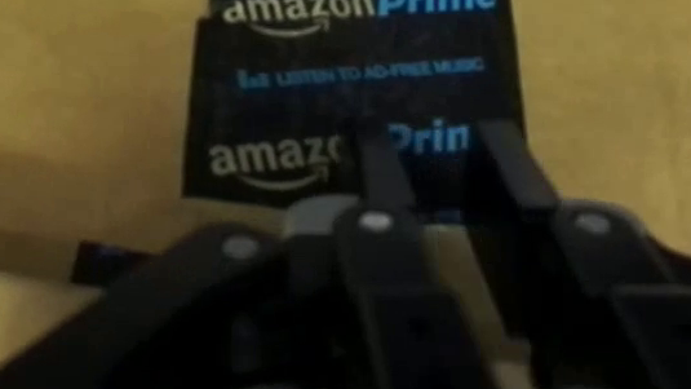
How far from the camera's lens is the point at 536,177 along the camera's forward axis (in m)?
0.149

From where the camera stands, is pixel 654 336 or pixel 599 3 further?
pixel 599 3

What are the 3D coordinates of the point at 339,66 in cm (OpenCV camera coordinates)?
(-0.1, -2.5, 18.3)

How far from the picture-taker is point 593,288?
11.8cm

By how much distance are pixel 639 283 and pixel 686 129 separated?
101 millimetres

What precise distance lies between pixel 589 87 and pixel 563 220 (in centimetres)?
8.0

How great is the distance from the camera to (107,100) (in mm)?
173

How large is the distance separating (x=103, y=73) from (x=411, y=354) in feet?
0.334

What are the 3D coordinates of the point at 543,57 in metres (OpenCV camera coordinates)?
(0.042, -0.030, 0.206)

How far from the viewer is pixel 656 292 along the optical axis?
110 mm

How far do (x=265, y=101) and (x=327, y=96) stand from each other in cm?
1.2

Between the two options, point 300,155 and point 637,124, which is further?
point 637,124

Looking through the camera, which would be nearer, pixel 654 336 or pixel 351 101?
pixel 654 336

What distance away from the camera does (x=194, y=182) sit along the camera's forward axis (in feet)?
0.557

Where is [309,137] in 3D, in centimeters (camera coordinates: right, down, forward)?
(-0.7, -1.1, 17.6)

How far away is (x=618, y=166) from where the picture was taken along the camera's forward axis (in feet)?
0.657

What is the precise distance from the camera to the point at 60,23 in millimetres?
177

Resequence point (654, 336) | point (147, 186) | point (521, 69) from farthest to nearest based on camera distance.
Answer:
point (521, 69)
point (147, 186)
point (654, 336)

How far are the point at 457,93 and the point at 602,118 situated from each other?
3.9 centimetres

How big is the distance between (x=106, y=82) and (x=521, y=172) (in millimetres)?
78

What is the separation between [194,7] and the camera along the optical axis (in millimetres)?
184

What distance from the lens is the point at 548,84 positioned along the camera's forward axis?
0.203 metres

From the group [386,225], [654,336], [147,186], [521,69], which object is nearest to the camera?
[654,336]
